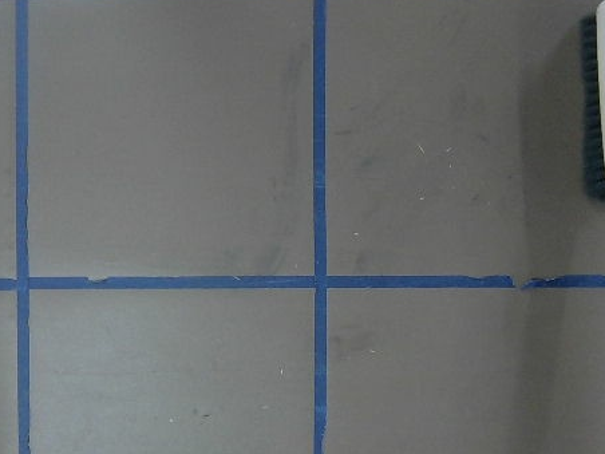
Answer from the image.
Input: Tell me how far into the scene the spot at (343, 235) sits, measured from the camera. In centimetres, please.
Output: 50
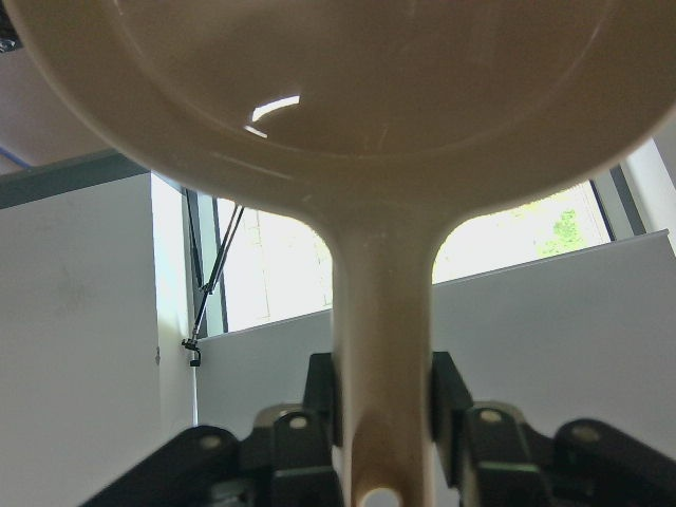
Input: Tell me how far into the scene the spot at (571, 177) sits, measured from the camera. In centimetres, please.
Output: 15
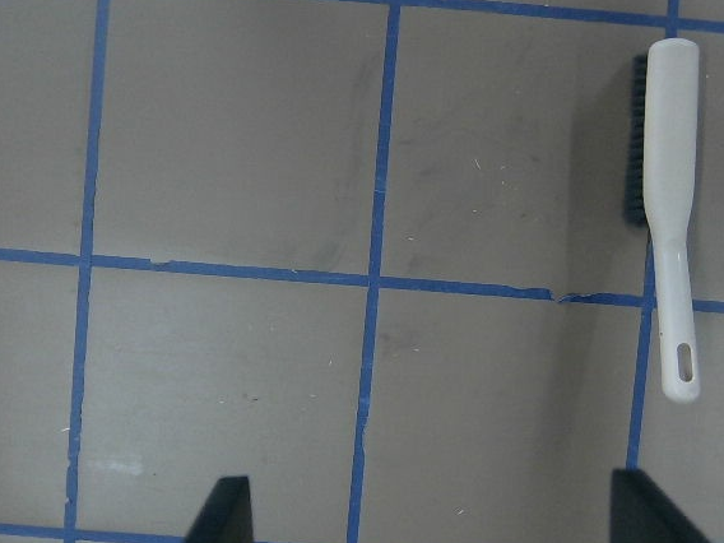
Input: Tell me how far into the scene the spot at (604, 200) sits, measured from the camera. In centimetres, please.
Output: 50
